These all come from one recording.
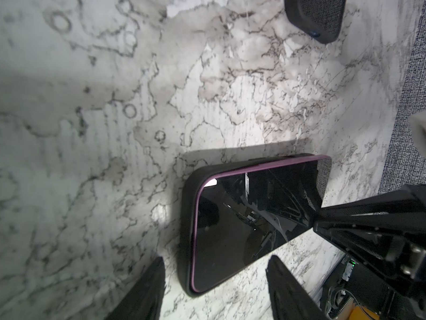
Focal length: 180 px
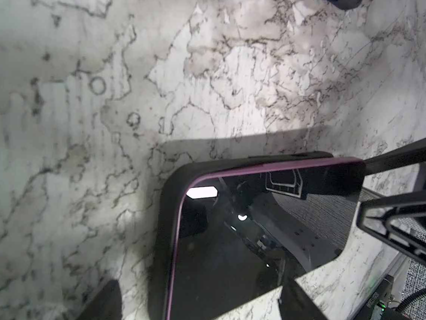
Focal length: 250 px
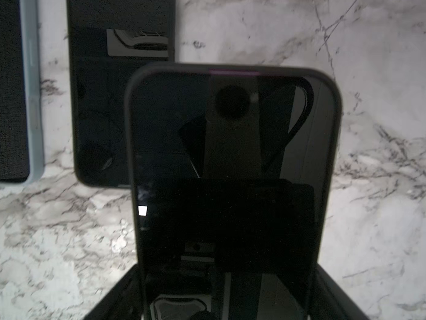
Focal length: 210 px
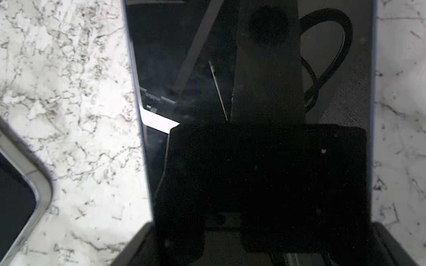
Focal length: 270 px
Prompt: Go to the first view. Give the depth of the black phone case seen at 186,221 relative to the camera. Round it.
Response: 9 cm from the camera.

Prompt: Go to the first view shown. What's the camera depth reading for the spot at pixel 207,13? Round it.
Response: 9 cm, roughly.

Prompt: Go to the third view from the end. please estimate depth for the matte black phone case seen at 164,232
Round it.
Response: It's 10 cm away.

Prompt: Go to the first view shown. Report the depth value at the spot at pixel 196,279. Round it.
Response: Looks like 10 cm.

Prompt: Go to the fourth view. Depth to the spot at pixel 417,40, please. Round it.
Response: 9 cm from the camera.

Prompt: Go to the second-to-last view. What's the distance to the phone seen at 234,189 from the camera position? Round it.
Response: 8 cm or so.

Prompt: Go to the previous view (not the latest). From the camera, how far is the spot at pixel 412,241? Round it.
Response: 17 cm, roughly.

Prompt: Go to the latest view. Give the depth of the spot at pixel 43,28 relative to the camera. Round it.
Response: Around 16 cm.

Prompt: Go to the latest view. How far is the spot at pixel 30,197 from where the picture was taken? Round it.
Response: About 17 cm from the camera.

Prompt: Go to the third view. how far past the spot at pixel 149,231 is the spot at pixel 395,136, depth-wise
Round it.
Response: Around 8 cm deeper.

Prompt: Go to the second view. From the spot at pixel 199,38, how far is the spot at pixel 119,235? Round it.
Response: They're about 8 cm apart.

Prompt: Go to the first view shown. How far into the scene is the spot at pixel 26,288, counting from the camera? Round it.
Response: I'd estimate 6 cm.

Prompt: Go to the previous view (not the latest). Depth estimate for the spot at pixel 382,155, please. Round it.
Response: The depth is 17 cm.

